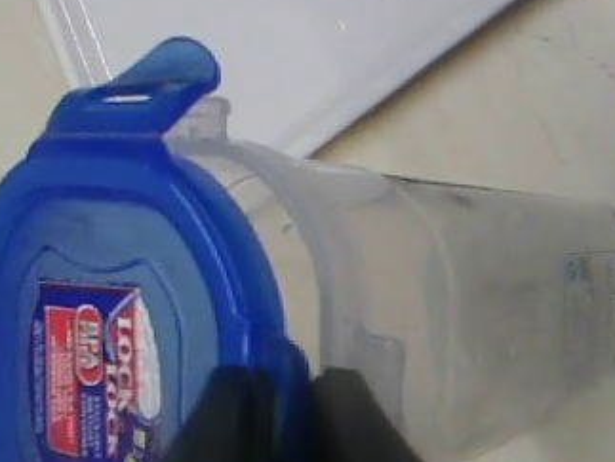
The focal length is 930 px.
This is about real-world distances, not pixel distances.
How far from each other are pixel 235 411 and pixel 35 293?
71 millimetres

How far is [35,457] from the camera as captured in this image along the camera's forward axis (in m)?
0.17

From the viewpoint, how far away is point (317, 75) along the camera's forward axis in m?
0.35

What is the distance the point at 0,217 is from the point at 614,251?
168 millimetres

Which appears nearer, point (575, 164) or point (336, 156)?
point (575, 164)

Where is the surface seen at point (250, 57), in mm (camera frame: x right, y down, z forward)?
(-23, -69, 374)

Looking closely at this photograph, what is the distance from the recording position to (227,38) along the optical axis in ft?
1.25

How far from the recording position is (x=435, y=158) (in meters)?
0.32

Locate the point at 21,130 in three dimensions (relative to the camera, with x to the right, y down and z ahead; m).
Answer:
(-0.143, -0.051, 0.470)

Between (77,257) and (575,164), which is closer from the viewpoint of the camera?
(77,257)

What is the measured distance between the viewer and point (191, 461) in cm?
9.3

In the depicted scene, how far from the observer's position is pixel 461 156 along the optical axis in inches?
12.49

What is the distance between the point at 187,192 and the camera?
135 millimetres

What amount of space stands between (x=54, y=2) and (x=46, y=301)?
32.0 centimetres

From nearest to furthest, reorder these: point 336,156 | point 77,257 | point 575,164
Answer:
point 77,257 → point 575,164 → point 336,156

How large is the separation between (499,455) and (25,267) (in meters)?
0.19

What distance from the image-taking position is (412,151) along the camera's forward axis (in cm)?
32.9

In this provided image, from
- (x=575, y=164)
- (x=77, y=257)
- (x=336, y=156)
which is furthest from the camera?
(x=336, y=156)

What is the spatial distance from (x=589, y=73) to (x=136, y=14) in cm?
21.1

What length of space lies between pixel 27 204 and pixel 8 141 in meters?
0.33

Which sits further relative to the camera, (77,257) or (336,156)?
(336,156)

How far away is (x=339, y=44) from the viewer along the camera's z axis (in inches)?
13.63

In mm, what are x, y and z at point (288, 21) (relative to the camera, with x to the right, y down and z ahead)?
(-7, -81, 361)
